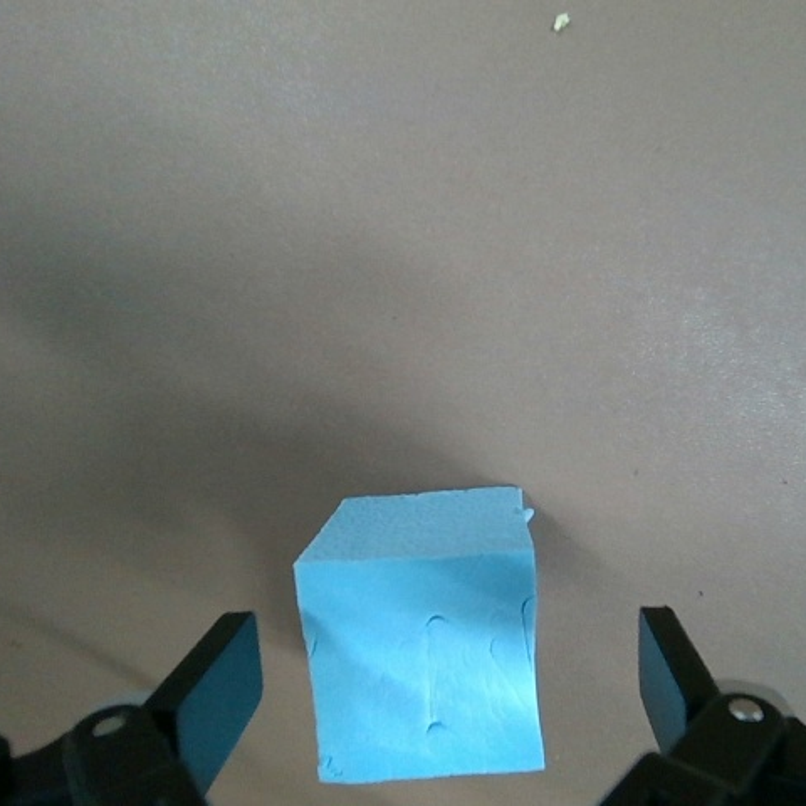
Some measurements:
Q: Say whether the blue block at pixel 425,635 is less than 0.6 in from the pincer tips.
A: no
